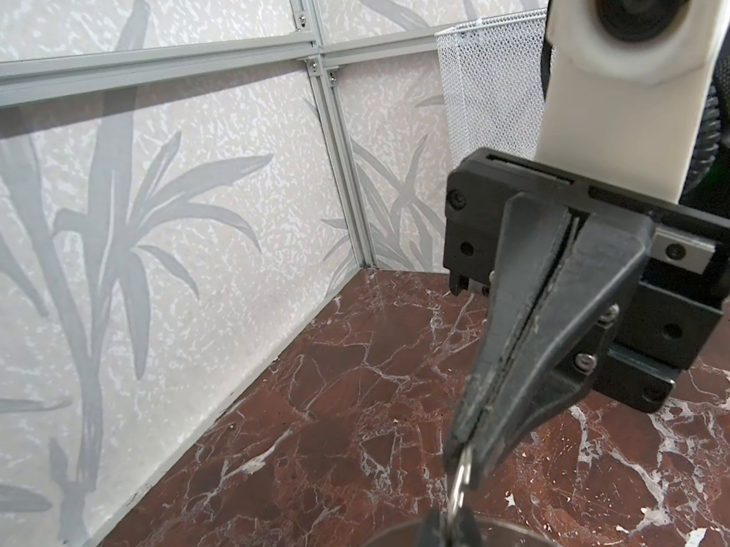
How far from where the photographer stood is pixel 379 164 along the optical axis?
0.828m

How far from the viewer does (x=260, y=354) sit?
0.689m

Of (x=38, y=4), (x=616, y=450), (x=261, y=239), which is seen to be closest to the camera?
(x=616, y=450)

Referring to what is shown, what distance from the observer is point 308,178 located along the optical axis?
79.5 centimetres

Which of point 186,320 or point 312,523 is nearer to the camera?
point 312,523

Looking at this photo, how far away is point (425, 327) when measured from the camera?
25.31 inches

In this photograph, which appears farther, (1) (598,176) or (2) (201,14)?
(2) (201,14)

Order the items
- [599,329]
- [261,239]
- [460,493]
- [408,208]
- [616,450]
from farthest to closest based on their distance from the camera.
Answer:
[408,208], [261,239], [616,450], [599,329], [460,493]

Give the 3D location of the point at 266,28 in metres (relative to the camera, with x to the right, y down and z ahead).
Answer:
(-0.142, -0.351, 0.699)

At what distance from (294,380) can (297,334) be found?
0.382ft

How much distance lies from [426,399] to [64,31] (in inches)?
20.53

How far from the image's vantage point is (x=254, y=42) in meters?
0.644

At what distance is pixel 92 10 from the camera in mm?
509

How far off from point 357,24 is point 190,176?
36.6 cm

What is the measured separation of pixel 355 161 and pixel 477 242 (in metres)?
0.719

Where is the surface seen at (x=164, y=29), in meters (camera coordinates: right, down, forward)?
(-0.230, -0.272, 0.571)

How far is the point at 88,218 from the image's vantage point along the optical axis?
20.06 inches

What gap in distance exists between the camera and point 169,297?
0.582m

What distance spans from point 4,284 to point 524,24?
648 mm

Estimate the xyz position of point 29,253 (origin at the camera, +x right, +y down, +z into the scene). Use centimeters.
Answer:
(-31.0, -1.6, 46.8)

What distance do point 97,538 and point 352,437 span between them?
27.9 centimetres

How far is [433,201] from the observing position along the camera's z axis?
80.7 centimetres

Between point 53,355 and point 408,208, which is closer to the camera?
point 53,355
